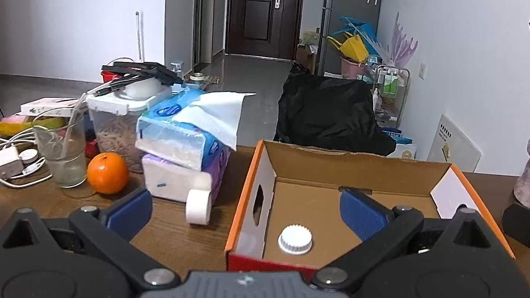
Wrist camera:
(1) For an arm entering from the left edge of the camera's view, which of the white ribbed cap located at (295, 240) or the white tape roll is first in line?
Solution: The white tape roll.
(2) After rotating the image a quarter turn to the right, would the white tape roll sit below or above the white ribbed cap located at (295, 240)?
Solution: Above.
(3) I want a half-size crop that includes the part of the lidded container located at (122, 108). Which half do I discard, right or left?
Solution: Right.
